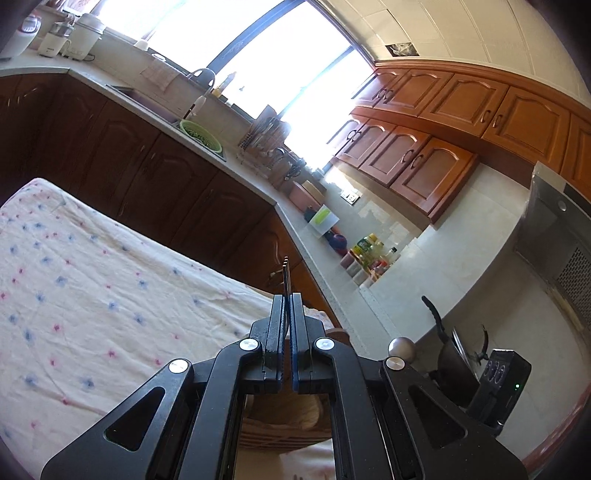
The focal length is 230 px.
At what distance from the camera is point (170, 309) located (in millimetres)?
291

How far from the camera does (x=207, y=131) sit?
1241 millimetres

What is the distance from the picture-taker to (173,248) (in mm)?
1206

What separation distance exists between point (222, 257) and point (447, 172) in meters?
1.31

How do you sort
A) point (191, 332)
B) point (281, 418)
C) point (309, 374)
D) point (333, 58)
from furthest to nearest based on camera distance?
point (333, 58)
point (191, 332)
point (281, 418)
point (309, 374)

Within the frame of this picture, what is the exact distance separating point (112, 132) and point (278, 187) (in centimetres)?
115.4

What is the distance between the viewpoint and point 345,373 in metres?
0.06

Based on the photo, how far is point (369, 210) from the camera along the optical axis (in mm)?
1462

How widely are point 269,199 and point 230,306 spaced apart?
2.925ft

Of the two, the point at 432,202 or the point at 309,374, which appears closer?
the point at 309,374

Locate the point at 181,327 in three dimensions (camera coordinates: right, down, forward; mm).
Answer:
(-144, 119, 281)

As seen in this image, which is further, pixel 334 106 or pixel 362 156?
pixel 334 106

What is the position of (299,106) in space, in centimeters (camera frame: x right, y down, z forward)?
(12.0, -111.3, 163.7)

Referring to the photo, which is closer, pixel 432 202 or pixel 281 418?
pixel 281 418

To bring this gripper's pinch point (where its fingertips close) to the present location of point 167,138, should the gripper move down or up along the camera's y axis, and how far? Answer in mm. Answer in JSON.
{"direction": "up", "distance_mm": 515}

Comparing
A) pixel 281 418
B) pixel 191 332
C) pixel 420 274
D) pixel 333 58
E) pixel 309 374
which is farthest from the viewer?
pixel 333 58

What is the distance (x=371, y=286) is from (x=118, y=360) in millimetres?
974

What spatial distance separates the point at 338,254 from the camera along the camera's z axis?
1.34m

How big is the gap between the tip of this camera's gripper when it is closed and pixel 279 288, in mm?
777

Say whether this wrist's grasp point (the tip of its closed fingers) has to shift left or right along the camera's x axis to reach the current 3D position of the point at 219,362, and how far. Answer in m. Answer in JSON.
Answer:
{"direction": "left", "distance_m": 0.022}

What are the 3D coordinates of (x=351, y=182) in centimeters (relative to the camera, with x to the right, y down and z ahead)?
(53.5, -47.5, 172.6)

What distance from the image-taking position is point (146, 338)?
224 mm

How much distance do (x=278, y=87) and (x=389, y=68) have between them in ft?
3.12

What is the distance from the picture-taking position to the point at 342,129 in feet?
5.32

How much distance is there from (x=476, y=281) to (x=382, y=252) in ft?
2.03

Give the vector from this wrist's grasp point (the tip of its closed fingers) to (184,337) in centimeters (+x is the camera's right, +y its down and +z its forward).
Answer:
(-13.7, 9.5, 14.1)

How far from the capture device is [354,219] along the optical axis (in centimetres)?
152.2
